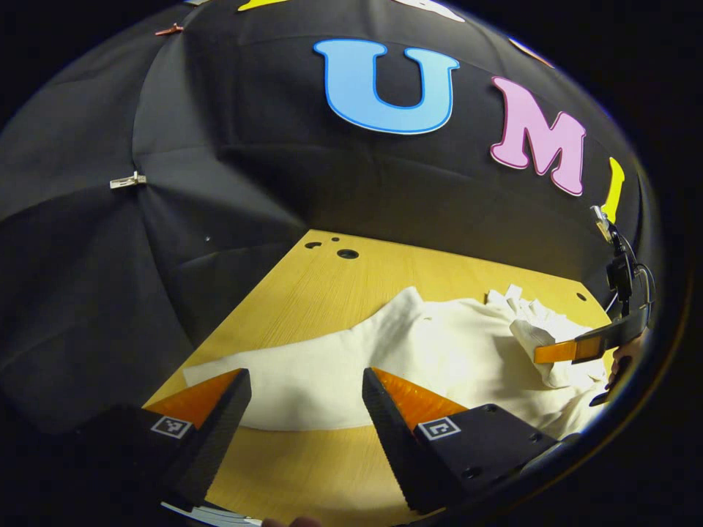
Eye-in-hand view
### I'd like the distance from the camera to the spot at pixel <326, 118>. In mm, please.
It's roughly 450 mm from the lens.

### Estimate how far from the lens the spot at pixel <373, 344> is. In mm, please.
About 314 mm from the camera.

### So how far away from us is the spot at pixel <139, 203> in this picture? In mm, please.
The depth is 371 mm.

